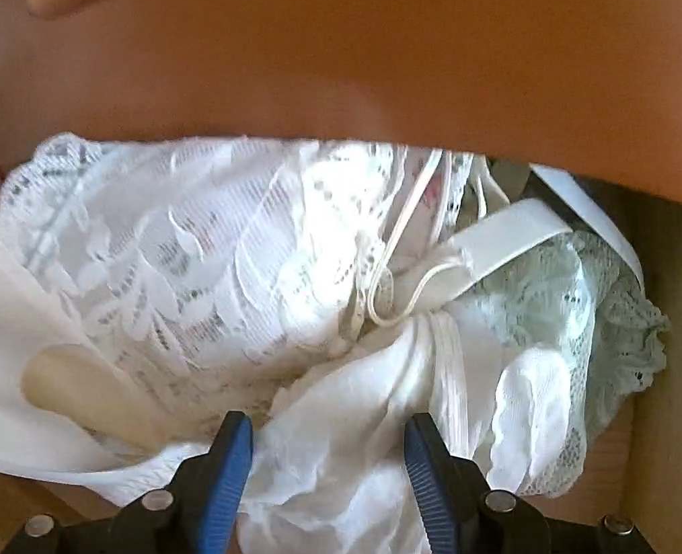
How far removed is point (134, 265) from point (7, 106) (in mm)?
98

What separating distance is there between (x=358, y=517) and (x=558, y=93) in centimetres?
12.3

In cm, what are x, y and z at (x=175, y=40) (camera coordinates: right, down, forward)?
(-3.9, -5.9, 8.3)

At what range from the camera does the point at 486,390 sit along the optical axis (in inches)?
4.37

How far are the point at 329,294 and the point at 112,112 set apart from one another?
0.092m

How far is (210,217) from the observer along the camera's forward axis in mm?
107

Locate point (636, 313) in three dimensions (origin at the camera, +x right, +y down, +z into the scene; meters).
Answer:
(0.124, 0.012, 0.141)

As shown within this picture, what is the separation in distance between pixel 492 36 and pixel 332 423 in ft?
0.332

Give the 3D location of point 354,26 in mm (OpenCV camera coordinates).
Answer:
(3, -51, 73)

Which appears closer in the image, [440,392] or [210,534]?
[210,534]

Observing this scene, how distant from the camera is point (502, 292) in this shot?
0.137 meters

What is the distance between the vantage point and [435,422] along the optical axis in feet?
0.357

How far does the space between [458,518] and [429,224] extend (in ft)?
0.280

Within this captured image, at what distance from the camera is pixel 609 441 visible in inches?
5.69

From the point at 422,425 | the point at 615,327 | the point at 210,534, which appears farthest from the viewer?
the point at 615,327

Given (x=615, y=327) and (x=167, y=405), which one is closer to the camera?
(x=167, y=405)

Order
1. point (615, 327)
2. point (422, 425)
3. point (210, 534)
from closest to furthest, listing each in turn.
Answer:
point (210, 534) < point (422, 425) < point (615, 327)

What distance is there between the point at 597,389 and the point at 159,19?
0.644 feet

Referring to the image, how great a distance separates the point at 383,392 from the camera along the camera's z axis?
4.30 inches

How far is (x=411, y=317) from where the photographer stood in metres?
0.120

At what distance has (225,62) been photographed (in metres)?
0.088

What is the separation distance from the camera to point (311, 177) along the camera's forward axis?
10.7cm

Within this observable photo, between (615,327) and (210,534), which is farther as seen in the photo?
(615,327)
